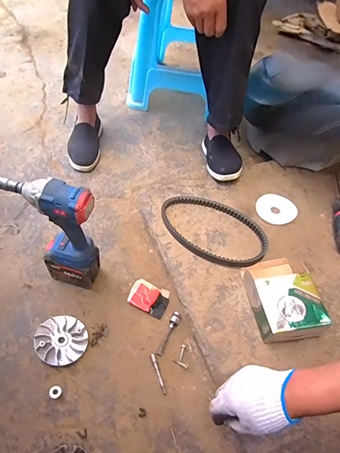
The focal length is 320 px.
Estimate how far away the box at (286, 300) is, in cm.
71.0
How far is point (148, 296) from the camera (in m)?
0.749
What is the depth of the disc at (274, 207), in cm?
87.4
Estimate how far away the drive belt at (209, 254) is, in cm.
83.8
